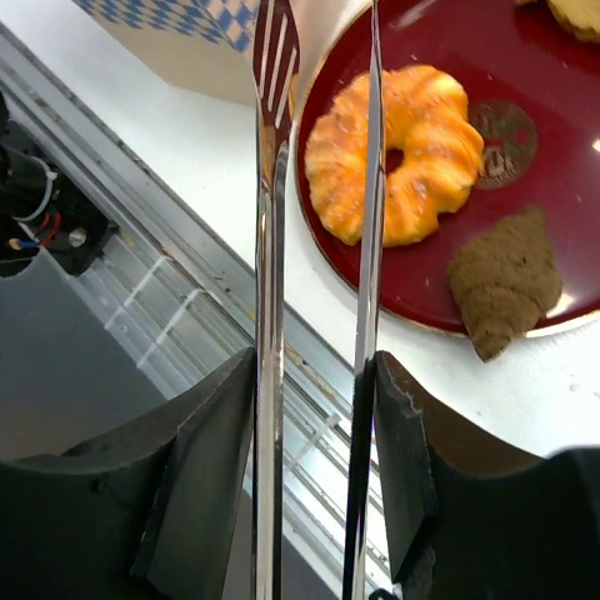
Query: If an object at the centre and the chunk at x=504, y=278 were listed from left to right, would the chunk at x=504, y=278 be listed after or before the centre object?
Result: After.
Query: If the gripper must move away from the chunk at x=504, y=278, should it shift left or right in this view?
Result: Left.
